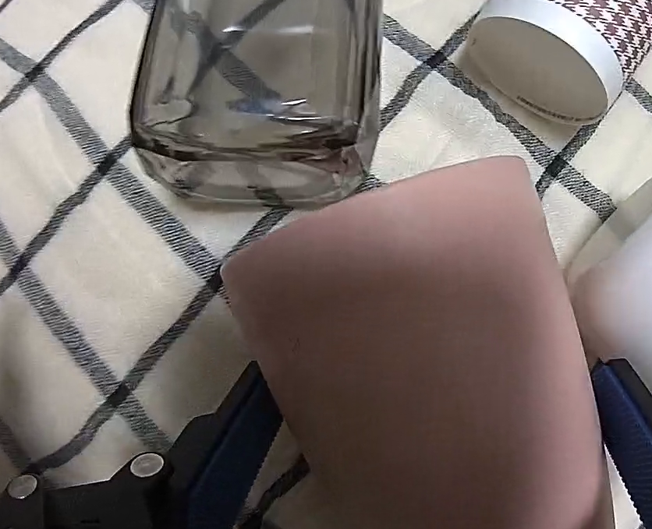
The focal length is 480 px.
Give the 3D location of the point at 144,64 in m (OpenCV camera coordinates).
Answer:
(-0.047, -0.047, 0.106)

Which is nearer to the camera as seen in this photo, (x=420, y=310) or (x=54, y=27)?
(x=420, y=310)

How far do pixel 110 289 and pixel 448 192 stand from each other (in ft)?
0.397

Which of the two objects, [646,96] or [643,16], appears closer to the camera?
[643,16]

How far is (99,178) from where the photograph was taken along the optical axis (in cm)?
15.5

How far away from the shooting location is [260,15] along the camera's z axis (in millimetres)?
105

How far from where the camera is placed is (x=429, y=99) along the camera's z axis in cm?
15.6

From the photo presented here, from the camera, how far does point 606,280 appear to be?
0.313 ft

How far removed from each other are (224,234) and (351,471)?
0.290 ft

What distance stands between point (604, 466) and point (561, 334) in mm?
36

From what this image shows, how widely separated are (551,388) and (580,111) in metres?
0.099

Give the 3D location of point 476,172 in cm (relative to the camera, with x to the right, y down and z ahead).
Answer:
(2.4, -1.5, 7.5)

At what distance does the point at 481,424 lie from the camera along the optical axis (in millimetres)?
75

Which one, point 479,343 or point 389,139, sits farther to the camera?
point 389,139

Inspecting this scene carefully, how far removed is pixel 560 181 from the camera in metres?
0.150

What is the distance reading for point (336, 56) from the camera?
0.103 meters

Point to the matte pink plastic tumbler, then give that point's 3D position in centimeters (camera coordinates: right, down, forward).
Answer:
(430, 375), at (1.7, 1.8, 7.6)

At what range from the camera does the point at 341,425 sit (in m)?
0.084
